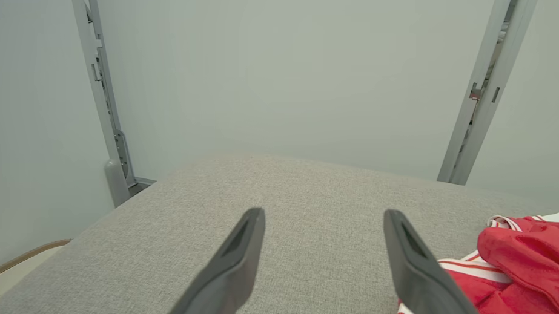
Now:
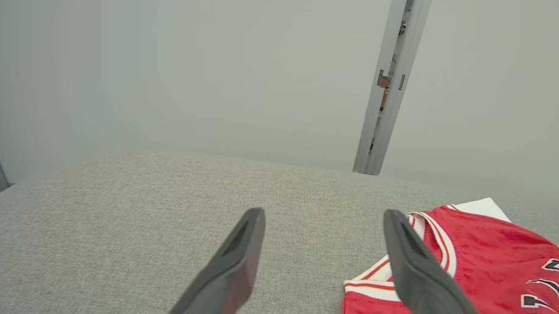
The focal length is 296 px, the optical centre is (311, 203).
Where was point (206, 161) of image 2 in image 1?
[313, 166]
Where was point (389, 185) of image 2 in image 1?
[485, 196]
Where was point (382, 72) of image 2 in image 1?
[475, 85]
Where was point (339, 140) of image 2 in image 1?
[425, 151]
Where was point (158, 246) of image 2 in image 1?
[292, 232]
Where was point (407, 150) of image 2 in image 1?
[497, 163]
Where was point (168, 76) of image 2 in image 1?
[272, 90]
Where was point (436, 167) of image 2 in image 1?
[528, 182]
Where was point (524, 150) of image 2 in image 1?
out of view
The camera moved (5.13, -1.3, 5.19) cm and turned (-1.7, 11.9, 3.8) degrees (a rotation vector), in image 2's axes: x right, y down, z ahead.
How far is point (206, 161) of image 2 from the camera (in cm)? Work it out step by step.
In image 1: (313, 166)
Lens distortion: small
With the camera's turn undone = (313, 166) rotated by (1.7, -11.9, -3.8) degrees = (248, 158)
Disparity in x = 248 - 206 = 42 px
Pixels from centre = 248 - 311 = -63 px
Depth = (focal length · move right - pixels from centre · move ahead) / disparity = (296 · 5.13 - (-63) · 5.19) / 42 = (1518.48 - (-326.97)) / 42 = 1845.45 / 42 = 43.9 cm
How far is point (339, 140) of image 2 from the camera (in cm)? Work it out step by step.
In image 1: (425, 151)
Lens distortion: small
With the camera's turn undone = (425, 151) rotated by (1.7, -11.9, -3.8) degrees = (356, 140)
Disparity in x = 356 - 339 = 17 px
Pixels from centre = 356 - 311 = 45 px
Depth = (focal length · move right - pixels from centre · move ahead) / disparity = (296 · 5.13 - 45 · 5.19) / 17 = (1518.48 - 233.55) / 17 = 1284.93 / 17 = 75.6 cm
